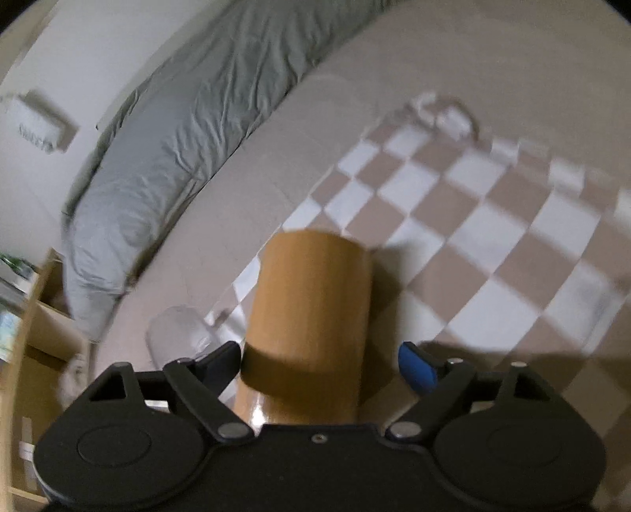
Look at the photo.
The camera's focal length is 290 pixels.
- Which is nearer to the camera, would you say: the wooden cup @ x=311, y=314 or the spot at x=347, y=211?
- the wooden cup @ x=311, y=314
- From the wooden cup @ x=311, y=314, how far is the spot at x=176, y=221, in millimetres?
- 733 millimetres
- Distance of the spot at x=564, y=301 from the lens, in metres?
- 0.113 metres
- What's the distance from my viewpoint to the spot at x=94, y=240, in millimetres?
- 664 millimetres
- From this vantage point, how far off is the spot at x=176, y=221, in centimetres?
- 72.2 centimetres
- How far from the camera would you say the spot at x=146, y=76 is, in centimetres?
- 72.9 centimetres
